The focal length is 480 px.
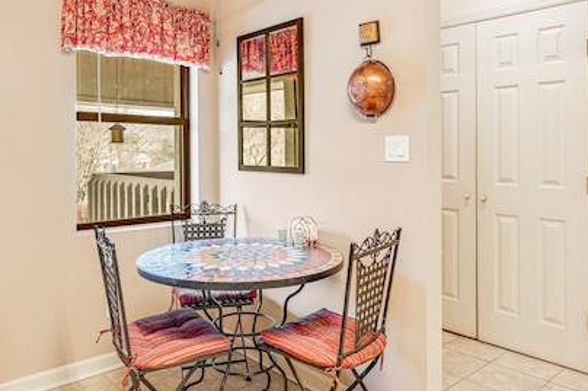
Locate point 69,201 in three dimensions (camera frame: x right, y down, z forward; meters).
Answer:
(-1.34, 0.03, 2.79)

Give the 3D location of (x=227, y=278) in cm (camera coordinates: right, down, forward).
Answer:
(-28, 35, 203)

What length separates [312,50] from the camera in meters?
2.72

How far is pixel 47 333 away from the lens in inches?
108

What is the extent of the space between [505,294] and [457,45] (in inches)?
69.6

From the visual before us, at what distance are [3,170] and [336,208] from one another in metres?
1.83

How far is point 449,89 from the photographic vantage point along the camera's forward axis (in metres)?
3.58

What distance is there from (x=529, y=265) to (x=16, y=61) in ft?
11.0

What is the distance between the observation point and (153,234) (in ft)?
10.5

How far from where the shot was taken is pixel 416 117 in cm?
227

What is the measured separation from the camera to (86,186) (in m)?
2.98

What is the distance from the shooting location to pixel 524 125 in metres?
3.25

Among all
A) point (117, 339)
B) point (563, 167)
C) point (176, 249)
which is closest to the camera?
point (117, 339)

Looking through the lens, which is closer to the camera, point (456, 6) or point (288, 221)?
point (288, 221)

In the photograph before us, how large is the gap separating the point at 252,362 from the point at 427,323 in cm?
129

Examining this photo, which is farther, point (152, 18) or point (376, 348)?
point (152, 18)

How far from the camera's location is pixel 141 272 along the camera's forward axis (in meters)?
2.16

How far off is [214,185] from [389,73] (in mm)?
1645

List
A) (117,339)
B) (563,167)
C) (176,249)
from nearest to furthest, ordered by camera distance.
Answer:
(117,339) < (176,249) < (563,167)

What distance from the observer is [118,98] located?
10.2 ft

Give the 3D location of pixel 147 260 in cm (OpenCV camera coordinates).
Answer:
(-72, 32, 234)

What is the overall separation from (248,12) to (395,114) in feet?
4.54

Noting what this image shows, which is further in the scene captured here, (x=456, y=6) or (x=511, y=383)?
(x=456, y=6)
